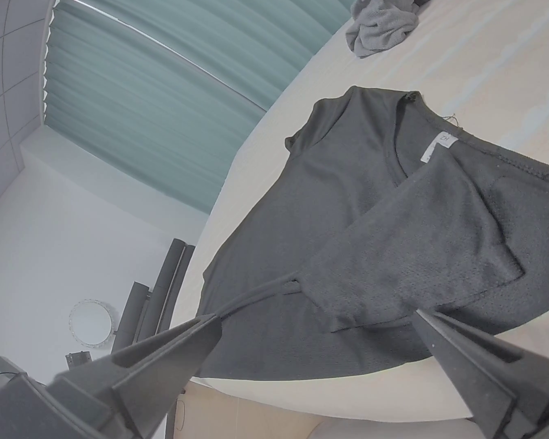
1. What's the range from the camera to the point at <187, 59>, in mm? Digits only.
1383
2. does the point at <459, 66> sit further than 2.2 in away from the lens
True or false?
true
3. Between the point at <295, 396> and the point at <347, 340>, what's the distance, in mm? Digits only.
86
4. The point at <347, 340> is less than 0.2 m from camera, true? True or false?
true
